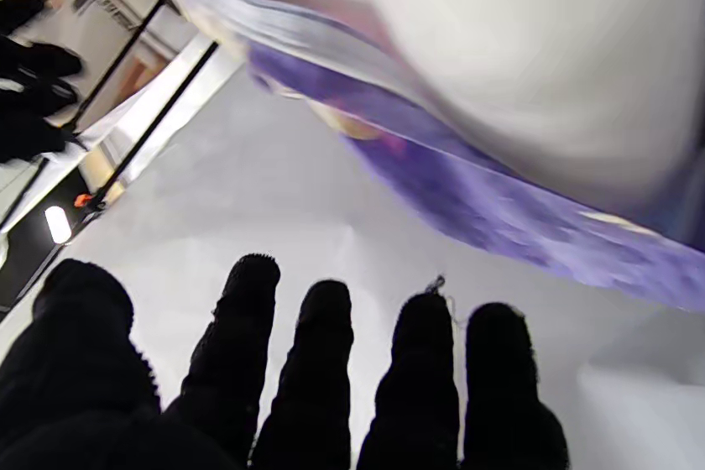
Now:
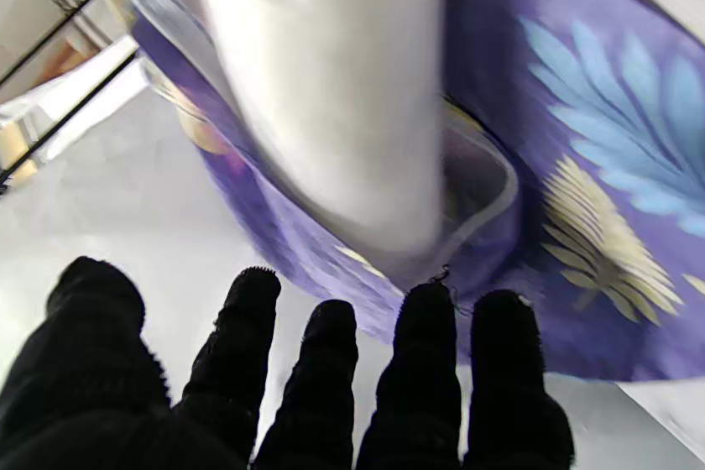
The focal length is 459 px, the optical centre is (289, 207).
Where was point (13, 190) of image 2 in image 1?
[111, 205]
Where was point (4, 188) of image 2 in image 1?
[103, 204]
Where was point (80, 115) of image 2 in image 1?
[161, 127]
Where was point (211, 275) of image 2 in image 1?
[312, 264]
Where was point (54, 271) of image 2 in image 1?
[160, 277]
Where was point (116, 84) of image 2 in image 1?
[190, 91]
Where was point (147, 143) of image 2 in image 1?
[229, 142]
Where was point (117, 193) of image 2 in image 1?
[208, 195]
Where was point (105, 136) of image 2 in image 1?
[188, 142]
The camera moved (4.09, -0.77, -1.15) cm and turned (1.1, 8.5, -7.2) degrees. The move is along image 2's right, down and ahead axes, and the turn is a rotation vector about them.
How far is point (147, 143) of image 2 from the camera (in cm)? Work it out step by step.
Match in image 1: (229, 142)
Lens distortion: small
Corrected for the turn = (229, 142) rotated by (-1.1, -8.5, 7.2) degrees = (167, 138)
Parallax in x = 167 - 147 = 20 px
Pixels from centre = 167 - 289 = -122 px
Depth = (focal length * move right - pixels from centre * move ahead) / parallax = (459 * 4.09 - (-122) * (-1.15)) / 20 = (1877.31 - 140.3) / 20 = 1737.01 / 20 = 86.9 cm
